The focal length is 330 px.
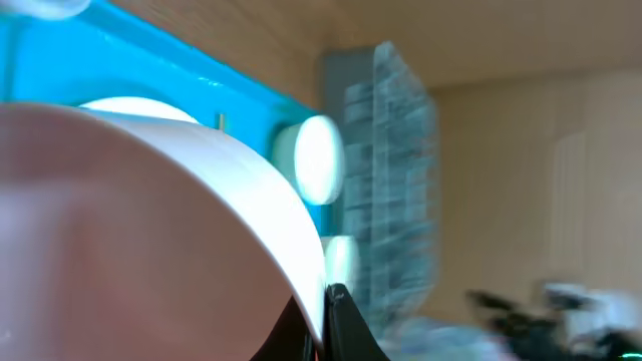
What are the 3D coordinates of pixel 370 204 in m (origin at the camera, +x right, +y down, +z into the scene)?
(0.075, 0.035, 0.508)

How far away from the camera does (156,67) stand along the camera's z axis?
0.273 metres

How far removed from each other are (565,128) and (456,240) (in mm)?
408

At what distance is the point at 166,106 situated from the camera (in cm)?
26.3

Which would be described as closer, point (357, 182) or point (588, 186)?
point (357, 182)

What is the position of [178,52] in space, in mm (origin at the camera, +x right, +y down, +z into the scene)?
(-125, -112, 281)

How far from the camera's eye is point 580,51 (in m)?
0.737

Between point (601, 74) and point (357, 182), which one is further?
point (601, 74)

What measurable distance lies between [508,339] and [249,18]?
52.2 centimetres

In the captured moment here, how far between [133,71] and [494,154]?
91.0 cm

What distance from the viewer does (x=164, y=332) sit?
0.120 metres

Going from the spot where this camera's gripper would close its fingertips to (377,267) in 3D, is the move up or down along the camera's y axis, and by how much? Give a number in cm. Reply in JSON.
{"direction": "down", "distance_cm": 10.3}

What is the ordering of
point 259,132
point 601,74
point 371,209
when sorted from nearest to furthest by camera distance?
1. point 259,132
2. point 371,209
3. point 601,74

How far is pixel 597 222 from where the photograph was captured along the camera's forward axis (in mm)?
818

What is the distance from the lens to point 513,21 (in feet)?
2.133

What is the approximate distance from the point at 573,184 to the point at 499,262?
0.283 meters

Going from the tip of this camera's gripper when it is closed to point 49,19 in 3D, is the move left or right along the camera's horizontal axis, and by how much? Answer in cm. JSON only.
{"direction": "left", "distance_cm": 17.4}

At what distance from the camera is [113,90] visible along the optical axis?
242 mm

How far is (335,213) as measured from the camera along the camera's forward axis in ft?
1.712

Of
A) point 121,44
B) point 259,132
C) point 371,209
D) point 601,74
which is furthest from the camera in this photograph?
point 601,74

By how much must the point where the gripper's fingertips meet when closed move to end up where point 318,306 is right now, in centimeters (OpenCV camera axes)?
(0.0, -0.6, -2.4)

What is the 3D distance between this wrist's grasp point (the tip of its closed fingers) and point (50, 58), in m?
0.237

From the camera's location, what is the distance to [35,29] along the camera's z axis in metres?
0.202

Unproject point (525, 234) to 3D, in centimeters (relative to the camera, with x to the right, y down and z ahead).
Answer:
(56.3, 14.6, 89.7)

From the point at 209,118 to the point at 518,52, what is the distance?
2.513 ft

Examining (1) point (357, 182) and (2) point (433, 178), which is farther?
(2) point (433, 178)

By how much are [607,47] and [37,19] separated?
0.982 metres
